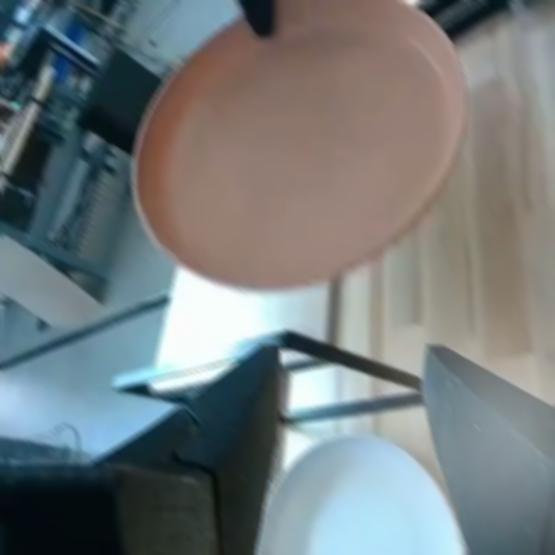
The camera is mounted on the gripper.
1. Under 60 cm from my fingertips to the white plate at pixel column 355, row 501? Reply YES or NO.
YES
